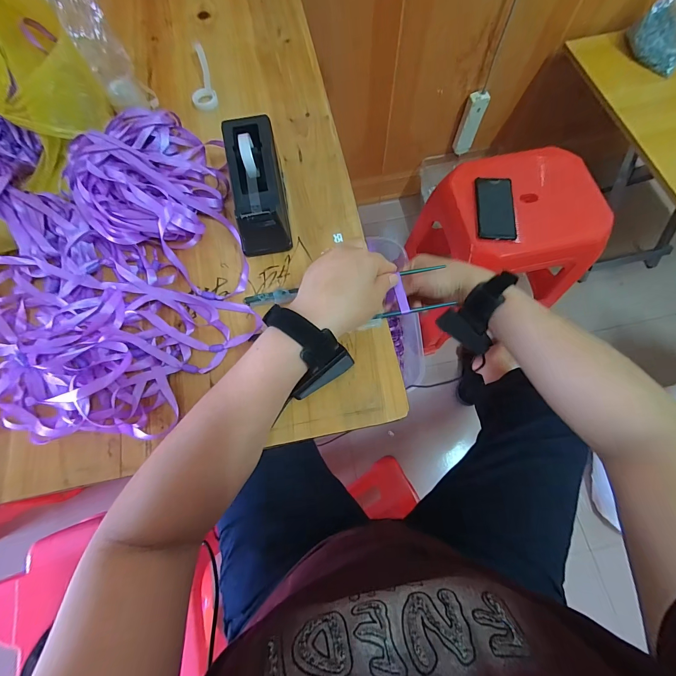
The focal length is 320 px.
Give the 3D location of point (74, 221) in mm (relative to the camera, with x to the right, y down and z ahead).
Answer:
(-310, -137, 382)

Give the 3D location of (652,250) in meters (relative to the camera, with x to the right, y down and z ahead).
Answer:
(1.099, -0.307, 1.136)

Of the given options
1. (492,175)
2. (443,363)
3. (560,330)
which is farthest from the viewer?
(443,363)

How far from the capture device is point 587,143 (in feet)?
3.188

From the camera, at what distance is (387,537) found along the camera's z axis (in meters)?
0.378

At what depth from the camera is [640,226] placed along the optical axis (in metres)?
1.114

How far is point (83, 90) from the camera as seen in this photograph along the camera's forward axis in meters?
0.415

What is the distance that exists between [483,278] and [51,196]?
54.0 cm

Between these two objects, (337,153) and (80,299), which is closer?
(80,299)

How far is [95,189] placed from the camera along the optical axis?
393mm

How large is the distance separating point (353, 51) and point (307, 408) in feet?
2.953

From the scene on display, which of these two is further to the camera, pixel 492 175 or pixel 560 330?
pixel 492 175

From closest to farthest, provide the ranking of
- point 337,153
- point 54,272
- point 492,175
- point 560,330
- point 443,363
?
1. point 560,330
2. point 54,272
3. point 337,153
4. point 492,175
5. point 443,363

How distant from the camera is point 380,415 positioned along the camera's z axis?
33.5cm

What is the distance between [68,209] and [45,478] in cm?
30.4

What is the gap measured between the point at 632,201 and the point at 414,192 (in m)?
0.715

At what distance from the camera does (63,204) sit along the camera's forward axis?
15.61 inches

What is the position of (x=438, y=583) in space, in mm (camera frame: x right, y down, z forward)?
(80, 195, 259)

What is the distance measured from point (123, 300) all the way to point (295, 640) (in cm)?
35.4

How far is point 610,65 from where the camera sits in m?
0.853

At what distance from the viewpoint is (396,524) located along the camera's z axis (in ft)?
1.366

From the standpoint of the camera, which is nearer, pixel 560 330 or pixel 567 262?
pixel 560 330

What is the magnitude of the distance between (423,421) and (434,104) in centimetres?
97.3
